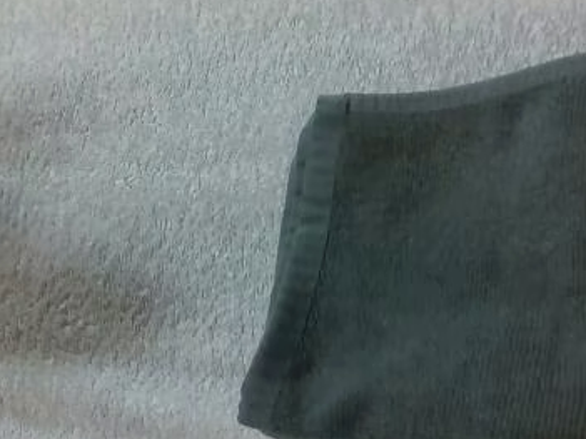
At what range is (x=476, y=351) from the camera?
382 millimetres

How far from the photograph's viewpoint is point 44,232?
0.51 meters

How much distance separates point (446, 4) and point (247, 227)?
128 millimetres

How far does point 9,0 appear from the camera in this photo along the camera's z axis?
571 millimetres

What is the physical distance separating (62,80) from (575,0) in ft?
0.85

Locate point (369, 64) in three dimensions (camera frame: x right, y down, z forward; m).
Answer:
(0.034, -0.068, 0.450)

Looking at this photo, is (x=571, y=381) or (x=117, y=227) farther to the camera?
(x=117, y=227)

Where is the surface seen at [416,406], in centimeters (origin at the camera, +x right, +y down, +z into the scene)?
(4.7, 7.1, 38.4)

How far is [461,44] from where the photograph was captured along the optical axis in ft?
1.42

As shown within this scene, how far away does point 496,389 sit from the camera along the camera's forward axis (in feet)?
1.22

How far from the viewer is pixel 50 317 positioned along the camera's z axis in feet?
1.59

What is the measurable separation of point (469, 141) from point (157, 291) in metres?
0.16

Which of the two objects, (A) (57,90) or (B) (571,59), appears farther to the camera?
(A) (57,90)

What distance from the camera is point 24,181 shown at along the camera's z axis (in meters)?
0.52

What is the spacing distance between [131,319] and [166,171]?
7.3cm

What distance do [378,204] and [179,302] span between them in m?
0.10

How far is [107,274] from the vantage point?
0.48 metres

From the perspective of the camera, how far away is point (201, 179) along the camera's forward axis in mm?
472

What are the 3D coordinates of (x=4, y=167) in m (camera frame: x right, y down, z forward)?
(-0.150, -0.027, 0.532)

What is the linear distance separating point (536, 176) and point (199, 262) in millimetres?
155

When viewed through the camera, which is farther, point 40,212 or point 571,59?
point 40,212
